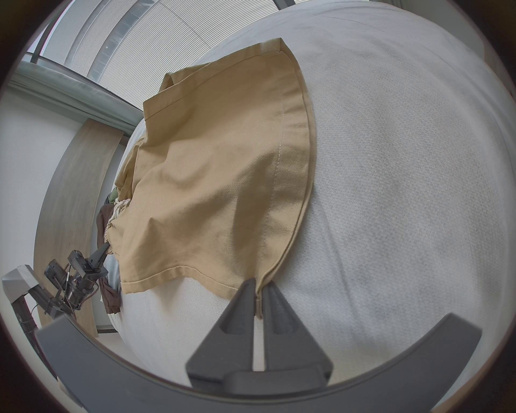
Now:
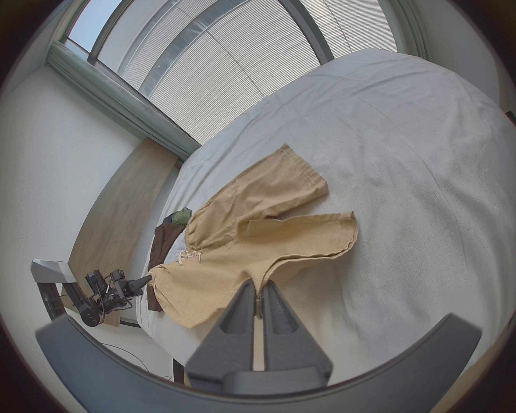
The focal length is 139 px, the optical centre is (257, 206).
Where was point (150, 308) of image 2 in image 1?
[106, 312]
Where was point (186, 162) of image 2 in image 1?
[132, 133]
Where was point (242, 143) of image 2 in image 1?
hidden
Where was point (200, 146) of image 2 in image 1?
hidden
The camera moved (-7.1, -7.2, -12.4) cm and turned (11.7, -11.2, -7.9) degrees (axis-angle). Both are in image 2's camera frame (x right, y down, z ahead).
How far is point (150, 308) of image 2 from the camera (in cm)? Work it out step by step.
In image 1: (106, 312)
Lens distortion: too large to triangulate
Estimated depth ~ 37.7 cm
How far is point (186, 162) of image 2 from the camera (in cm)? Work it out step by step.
In image 1: (132, 133)
Lens distortion: too large to triangulate
Estimated depth ~ 123.3 cm
